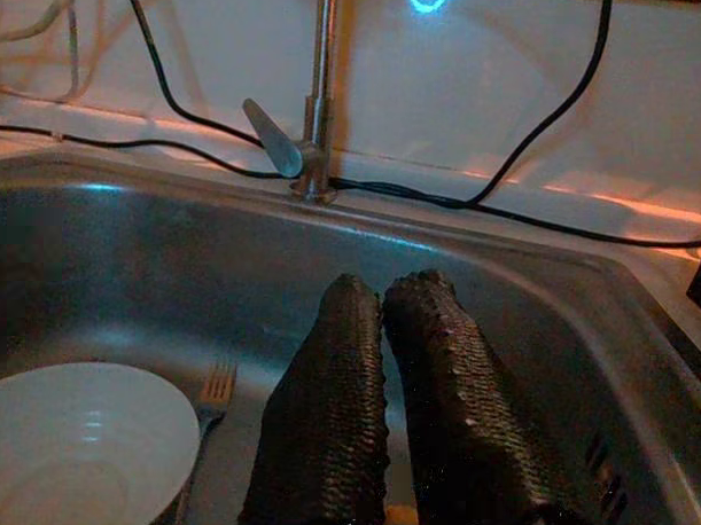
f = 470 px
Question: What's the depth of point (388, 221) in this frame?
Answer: 38.6 cm

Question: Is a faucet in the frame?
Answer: Yep

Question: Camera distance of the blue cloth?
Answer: No blue cloth in this image

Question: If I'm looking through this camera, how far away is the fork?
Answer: 42.1 cm

